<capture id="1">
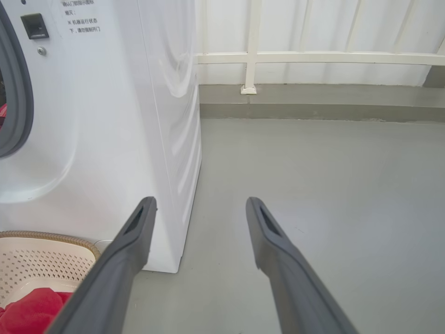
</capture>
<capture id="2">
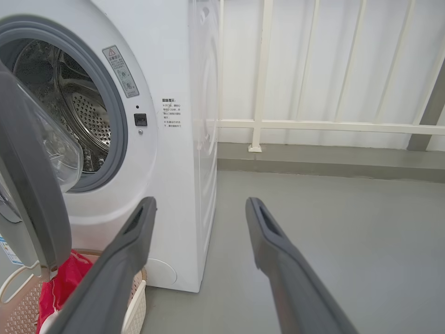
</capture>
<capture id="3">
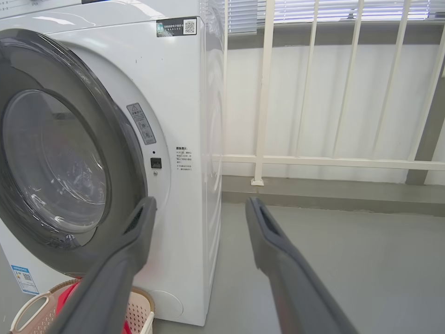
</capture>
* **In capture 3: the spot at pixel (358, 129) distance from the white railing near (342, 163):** 19.8 centimetres
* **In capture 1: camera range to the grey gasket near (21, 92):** 24.5 centimetres
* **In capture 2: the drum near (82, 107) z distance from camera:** 76.2 centimetres
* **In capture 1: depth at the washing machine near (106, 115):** 24.3 centimetres
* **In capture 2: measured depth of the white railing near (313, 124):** 128.3 centimetres
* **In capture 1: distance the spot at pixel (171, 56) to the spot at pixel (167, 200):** 22.8 centimetres
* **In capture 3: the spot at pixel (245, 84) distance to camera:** 129.3 centimetres
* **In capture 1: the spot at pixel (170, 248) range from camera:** 40.0 centimetres
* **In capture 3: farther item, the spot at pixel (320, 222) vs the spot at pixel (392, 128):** the spot at pixel (392, 128)
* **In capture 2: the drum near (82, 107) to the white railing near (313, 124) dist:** 109.6 centimetres
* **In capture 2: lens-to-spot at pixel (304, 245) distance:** 78.1 centimetres
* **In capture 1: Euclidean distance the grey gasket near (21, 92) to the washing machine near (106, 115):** 11.3 centimetres
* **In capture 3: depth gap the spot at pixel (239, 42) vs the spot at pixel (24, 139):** 76.5 centimetres
